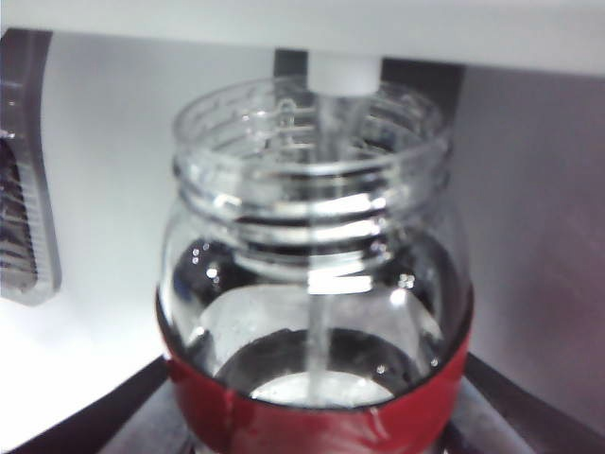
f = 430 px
[request] For pixel (13,246) and pixel (51,310), whose distance to the camera is larger?
[reply] pixel (51,310)
[request] What's the 3D distance pixel (38,300) to pixel (48,392) in meters? Leave out the unit.
[reply] 0.122
[request] Camera-to-pixel (48,392) range in meters? Leave out the unit.
[reply] 0.226
